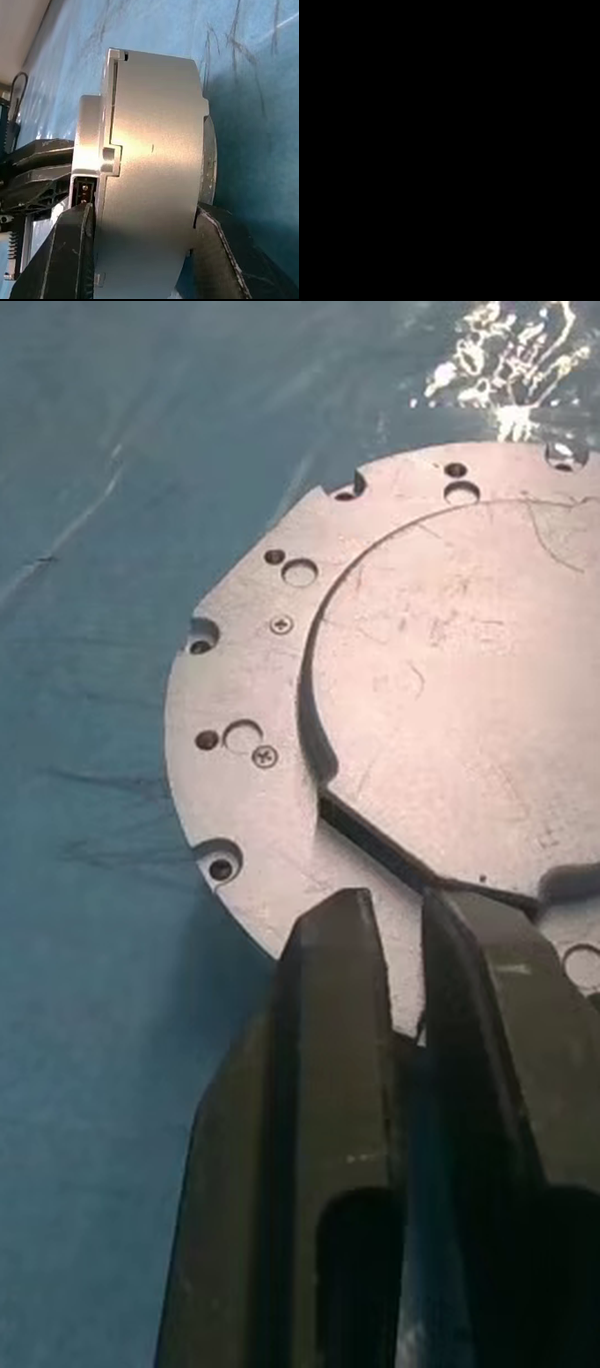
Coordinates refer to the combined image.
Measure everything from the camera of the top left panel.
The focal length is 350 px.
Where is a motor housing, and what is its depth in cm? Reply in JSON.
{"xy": [144, 176], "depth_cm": 9.1}
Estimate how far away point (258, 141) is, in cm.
11.8
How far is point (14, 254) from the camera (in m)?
0.205
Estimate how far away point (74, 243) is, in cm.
7.4
